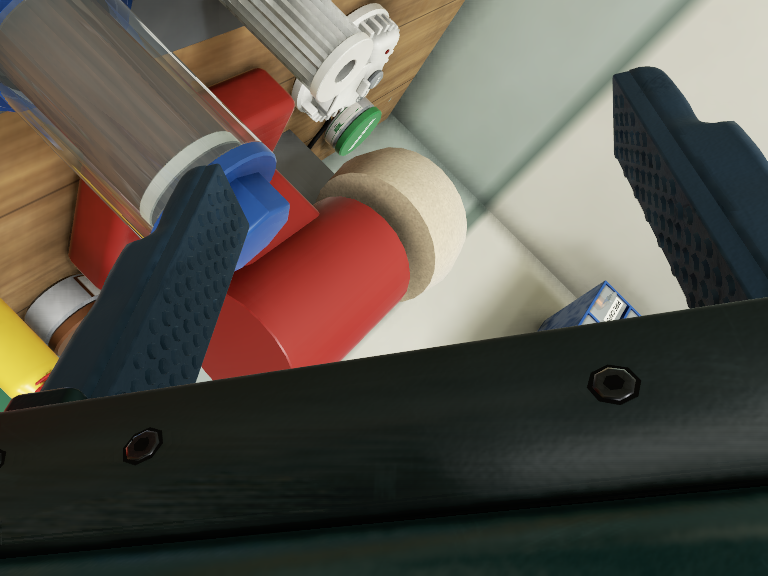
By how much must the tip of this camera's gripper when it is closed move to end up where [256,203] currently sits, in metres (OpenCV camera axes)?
(-0.052, 0.002, 0.068)

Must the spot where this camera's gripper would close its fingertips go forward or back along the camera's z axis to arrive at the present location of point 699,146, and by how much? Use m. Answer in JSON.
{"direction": "back", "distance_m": 0.045}

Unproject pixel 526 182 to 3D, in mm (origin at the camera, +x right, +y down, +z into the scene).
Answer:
(228, -169, 986)

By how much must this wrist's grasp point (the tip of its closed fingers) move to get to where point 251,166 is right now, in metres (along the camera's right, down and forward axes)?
(-0.055, -0.012, 0.072)

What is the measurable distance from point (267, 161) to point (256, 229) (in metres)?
0.029

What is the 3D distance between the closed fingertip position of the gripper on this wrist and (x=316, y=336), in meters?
0.315

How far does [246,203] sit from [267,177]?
0.032 meters

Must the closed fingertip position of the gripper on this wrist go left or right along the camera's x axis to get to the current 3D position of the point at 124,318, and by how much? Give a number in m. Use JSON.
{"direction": "left", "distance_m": 0.053}

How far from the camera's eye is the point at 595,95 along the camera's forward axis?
0.851 metres

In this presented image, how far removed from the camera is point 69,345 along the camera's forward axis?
0.357 feet

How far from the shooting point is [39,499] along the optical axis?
2.62 inches

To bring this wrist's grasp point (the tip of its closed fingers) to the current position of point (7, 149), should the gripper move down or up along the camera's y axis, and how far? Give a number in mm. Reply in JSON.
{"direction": "up", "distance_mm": 50}

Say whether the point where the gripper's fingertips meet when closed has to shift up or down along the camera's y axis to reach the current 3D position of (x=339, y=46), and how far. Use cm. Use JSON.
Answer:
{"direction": "up", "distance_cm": 9.8}

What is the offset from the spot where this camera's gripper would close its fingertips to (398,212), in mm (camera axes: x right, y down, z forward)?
(6, -36, 405)

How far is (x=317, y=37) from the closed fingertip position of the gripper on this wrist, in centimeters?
21.5

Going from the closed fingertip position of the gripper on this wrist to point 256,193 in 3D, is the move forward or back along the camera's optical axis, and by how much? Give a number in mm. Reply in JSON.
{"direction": "forward", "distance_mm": 71}

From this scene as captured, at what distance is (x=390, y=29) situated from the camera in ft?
2.032

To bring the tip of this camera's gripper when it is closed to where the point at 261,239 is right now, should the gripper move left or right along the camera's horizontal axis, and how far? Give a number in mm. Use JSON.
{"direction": "left", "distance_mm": 54}

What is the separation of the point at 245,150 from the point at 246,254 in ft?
0.134

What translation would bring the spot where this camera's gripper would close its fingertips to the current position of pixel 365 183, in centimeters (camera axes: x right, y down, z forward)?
(-2.4, -6.3, 41.0)
